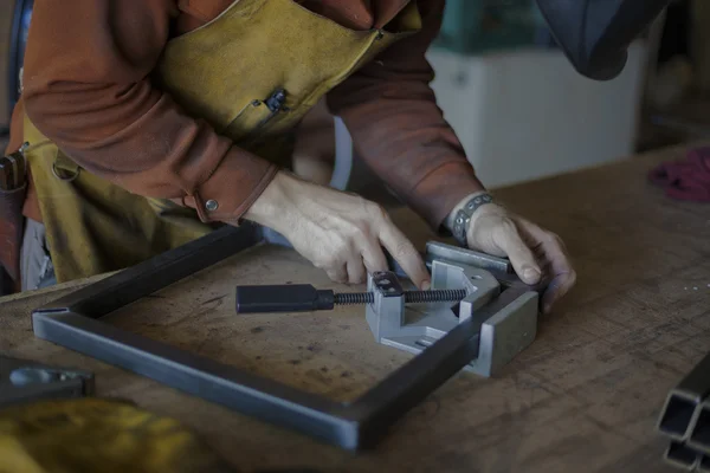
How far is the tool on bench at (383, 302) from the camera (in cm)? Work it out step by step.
Opposite edges: (236, 286), (511, 358)
True size ≈ 31.1 cm
Size in the image = √((511 - 236)² + (358 - 286)²) = 284 px
Focal length ≈ 810 px
Depth = focal length × true size / size in the image = 810 × 31.1 / 284 = 88.7 cm
